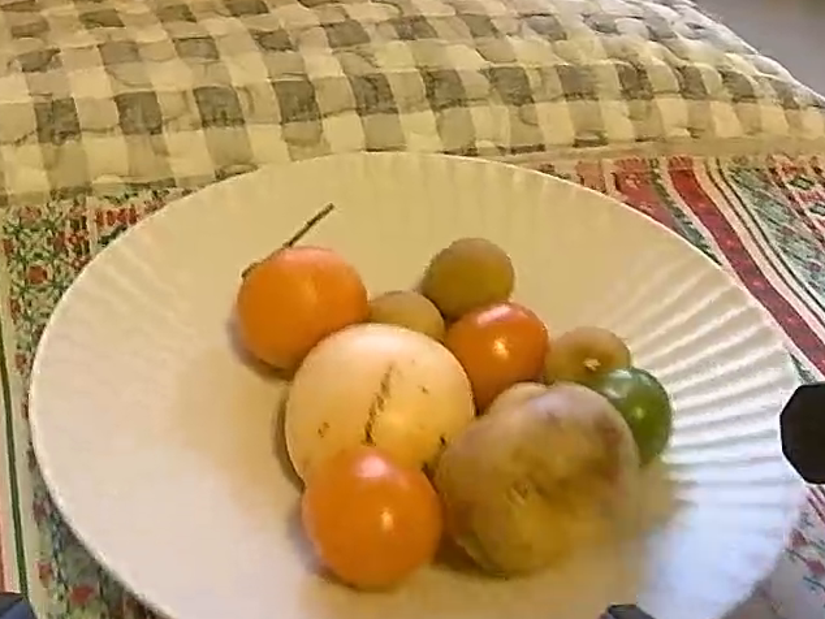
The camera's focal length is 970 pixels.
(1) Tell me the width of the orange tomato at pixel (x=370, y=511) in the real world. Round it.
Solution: Looks like 3 centimeters.
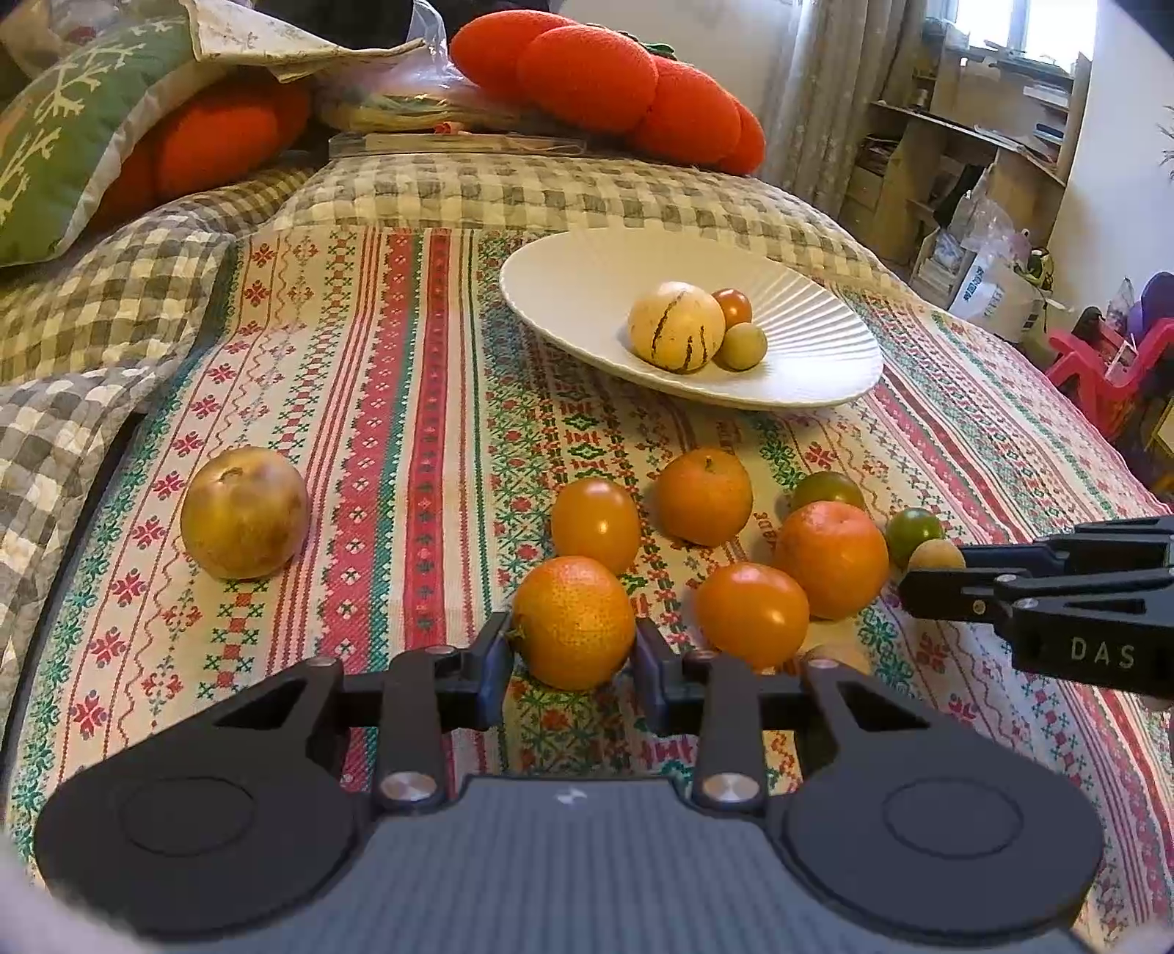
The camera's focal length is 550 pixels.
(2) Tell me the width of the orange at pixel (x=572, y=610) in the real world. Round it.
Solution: Looks like 3 centimeters.
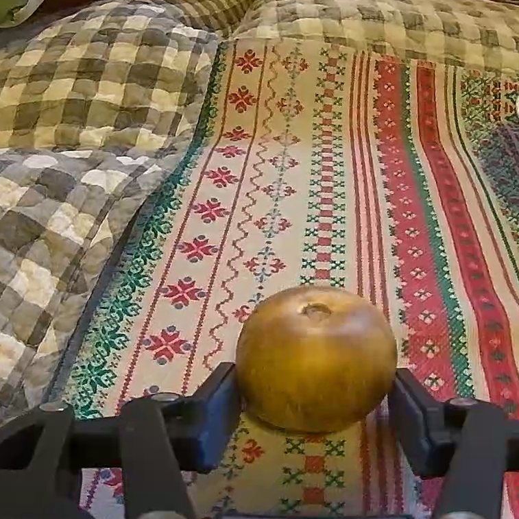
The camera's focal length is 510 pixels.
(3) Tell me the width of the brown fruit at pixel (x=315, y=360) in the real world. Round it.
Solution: Looks like 5 centimeters.
